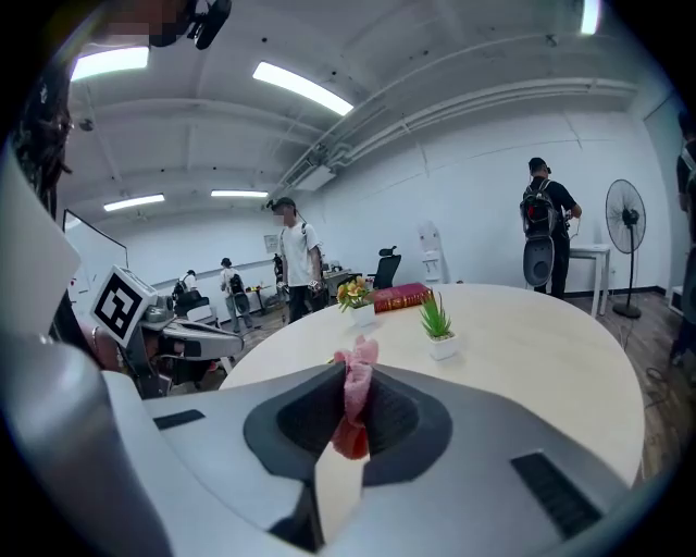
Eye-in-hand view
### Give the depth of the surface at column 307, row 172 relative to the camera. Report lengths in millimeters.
It's about 3129 mm away.

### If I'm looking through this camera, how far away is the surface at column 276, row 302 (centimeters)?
Approximately 462.9 cm.

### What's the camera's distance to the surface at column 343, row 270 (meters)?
About 3.915 m.

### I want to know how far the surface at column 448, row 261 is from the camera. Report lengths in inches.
95.6 in, roughly.

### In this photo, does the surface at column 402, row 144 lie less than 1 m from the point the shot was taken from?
nope

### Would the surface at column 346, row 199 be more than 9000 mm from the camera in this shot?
nope

